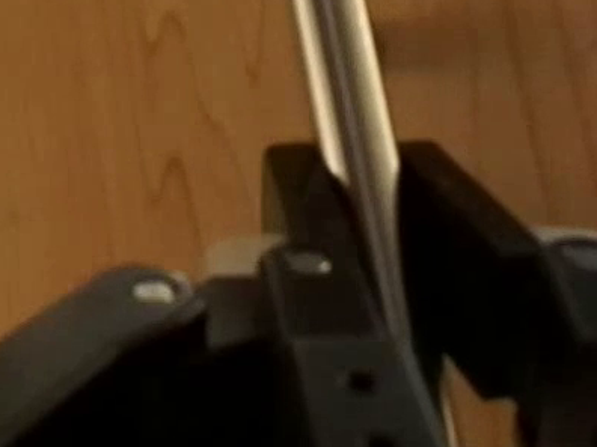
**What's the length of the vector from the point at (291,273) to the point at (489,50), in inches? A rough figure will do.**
around 3 inches

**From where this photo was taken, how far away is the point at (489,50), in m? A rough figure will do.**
around 0.19 meters

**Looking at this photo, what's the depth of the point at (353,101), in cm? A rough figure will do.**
around 16 centimeters

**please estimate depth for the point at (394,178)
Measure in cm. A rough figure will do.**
around 16 centimeters

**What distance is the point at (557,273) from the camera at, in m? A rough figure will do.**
around 0.13 meters

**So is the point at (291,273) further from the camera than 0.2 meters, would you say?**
no

